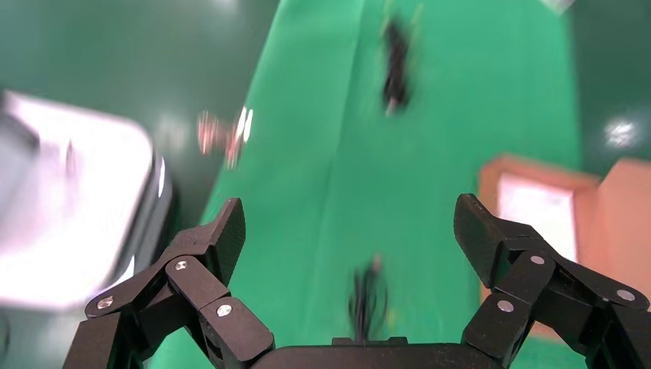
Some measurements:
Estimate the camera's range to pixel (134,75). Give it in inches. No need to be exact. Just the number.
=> 18
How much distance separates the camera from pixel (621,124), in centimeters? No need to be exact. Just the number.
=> 65
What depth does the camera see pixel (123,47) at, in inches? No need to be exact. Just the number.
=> 18
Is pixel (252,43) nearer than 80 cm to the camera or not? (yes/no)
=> Yes
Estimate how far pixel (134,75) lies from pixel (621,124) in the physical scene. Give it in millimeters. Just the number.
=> 862
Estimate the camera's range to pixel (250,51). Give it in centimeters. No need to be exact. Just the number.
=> 51
